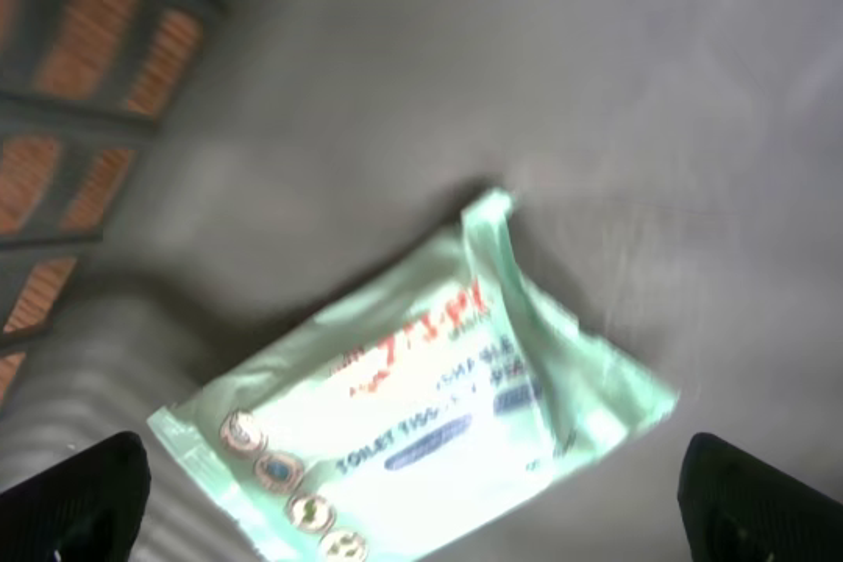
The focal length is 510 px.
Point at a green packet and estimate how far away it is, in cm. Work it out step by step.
Location: (439, 397)
Edges: (241, 527), (566, 311)
Size in the image = √((566 - 241)² + (527 - 311)²) = 390 px
Physical size ≈ 11.3 cm
Distance from the camera = focal length × physical size / size in the image = 510 × 11.3 / 390 = 14.8 cm
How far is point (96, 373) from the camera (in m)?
0.17
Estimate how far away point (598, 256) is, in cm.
14.5
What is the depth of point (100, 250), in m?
0.16
